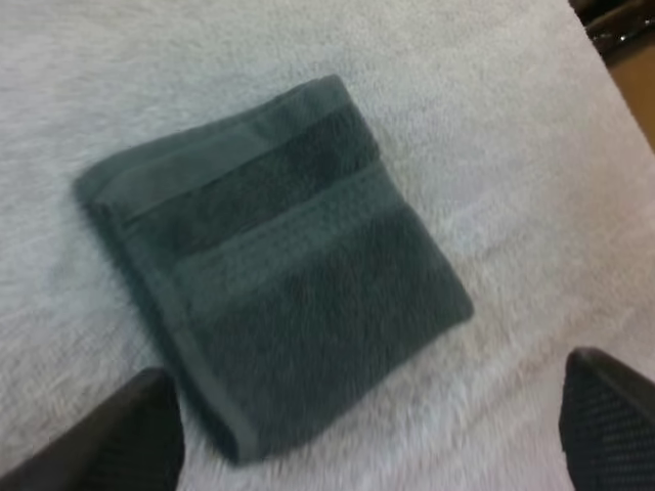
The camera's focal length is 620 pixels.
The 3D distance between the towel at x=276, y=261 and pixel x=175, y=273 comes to 4.8 centimetres.
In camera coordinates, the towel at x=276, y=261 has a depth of 28.4 centimetres.
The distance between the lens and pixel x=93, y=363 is 22.7 centimetres.
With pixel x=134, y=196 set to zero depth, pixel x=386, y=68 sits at 12.1 centimetres.
